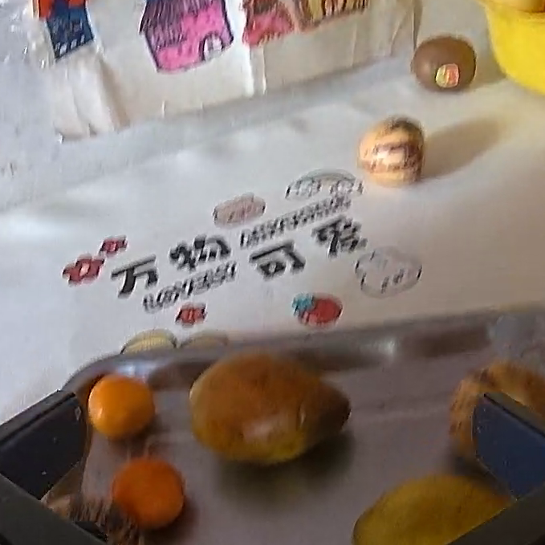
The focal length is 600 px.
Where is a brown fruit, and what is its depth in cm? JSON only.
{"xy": [443, 63], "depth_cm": 54.7}
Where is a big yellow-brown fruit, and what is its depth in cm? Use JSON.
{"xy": [269, 416], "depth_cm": 25.6}
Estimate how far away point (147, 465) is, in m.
0.260
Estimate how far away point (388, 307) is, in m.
0.358
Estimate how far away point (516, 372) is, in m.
0.250
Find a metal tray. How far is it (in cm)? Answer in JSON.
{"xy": [286, 515], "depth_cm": 25.9}
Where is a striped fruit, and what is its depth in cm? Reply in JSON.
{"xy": [391, 151], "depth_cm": 42.8}
